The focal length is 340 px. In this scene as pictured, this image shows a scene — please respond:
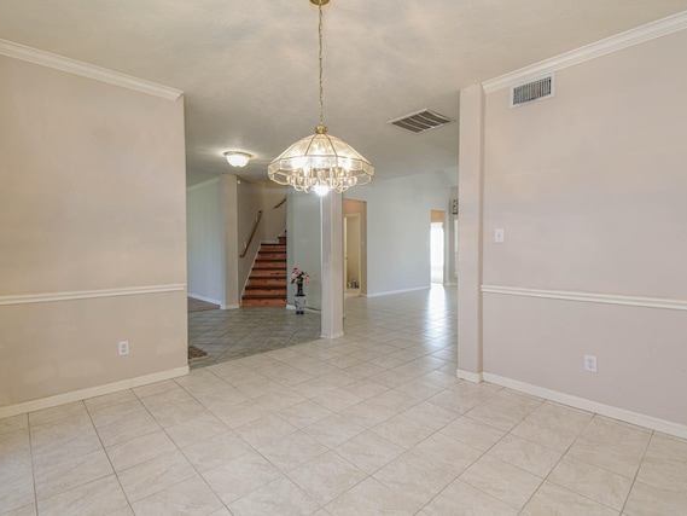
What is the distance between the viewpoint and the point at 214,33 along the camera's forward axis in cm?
236

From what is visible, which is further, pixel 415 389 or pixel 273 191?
pixel 273 191

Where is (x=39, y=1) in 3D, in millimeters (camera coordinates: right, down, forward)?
(-1804, -1518, 2068)

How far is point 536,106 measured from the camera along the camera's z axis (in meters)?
2.84

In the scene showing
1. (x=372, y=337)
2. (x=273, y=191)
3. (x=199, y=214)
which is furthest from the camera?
(x=273, y=191)

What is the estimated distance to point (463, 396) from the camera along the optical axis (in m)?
2.89

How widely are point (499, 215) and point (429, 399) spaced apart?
171 centimetres

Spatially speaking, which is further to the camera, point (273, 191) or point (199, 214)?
point (273, 191)

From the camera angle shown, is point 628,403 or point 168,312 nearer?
point 628,403

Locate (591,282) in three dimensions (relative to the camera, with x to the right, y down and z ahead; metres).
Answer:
(1.89, 0.19, 2.60)

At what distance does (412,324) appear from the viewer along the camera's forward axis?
5.58 m

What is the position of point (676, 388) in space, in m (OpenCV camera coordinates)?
(2.21, 0.87, 2.25)

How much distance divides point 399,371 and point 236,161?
12.9 ft

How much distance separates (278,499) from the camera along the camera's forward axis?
1.72m

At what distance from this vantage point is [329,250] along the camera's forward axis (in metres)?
4.76

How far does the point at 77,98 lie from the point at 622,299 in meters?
4.47

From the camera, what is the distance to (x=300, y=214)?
7040 millimetres

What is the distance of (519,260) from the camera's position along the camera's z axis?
2.96 meters

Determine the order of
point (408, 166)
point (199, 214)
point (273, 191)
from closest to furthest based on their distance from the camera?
1. point (408, 166)
2. point (199, 214)
3. point (273, 191)

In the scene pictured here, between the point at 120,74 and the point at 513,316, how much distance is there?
156 inches

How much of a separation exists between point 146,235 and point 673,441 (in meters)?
4.26

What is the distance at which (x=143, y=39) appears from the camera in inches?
96.6

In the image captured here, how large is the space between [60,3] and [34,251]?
1727 mm
